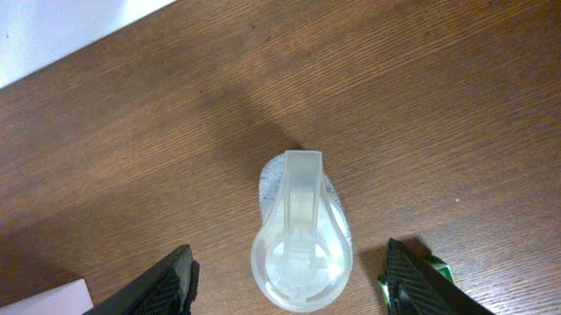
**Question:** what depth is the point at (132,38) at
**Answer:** 28.4 cm

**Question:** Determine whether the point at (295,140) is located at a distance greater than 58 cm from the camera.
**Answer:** no

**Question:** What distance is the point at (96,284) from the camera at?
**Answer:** 28.9 cm

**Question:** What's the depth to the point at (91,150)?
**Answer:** 29.0 cm

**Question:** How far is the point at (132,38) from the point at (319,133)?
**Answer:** 21.0 cm

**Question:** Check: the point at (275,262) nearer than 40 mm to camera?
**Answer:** no

